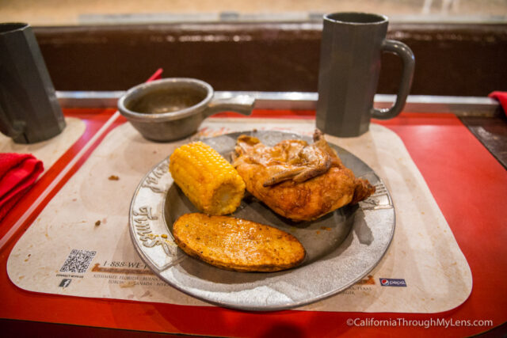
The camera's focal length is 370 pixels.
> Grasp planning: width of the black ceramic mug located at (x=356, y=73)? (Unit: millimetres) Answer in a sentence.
The black ceramic mug located at (x=356, y=73) has a width of 127 mm.
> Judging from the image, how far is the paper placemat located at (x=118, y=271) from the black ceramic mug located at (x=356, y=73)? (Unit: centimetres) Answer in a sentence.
The actual distance between the paper placemat located at (x=118, y=271) and the black ceramic mug located at (x=356, y=73) is close to 37.9 cm.
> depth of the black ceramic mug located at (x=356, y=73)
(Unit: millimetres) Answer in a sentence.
In this image, the depth of the black ceramic mug located at (x=356, y=73) is roughly 493 mm.
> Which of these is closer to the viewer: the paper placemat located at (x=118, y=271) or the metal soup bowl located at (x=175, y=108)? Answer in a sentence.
Of the paper placemat located at (x=118, y=271) and the metal soup bowl located at (x=175, y=108), the lower depth value goes to the paper placemat.
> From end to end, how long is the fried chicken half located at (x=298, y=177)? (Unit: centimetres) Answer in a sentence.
Judging from the image, the fried chicken half located at (x=298, y=177) is about 14.3 cm long.
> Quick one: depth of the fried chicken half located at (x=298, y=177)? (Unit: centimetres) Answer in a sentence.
Along the camera's viewing axis, the fried chicken half located at (x=298, y=177) is 36.7 cm out.
